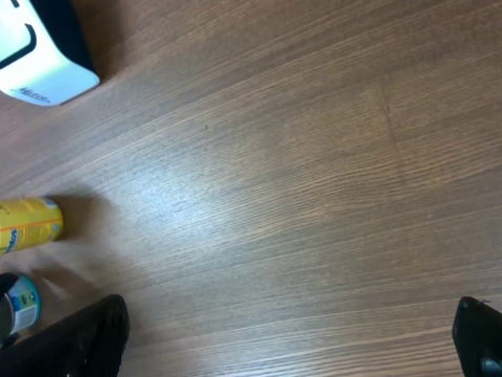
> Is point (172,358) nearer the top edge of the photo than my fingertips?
no
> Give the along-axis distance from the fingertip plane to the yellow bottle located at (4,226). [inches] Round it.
9 inches
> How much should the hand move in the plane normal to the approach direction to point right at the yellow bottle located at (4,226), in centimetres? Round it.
29 centimetres left / 11 centimetres down
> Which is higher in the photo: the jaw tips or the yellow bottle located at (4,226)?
the yellow bottle located at (4,226)
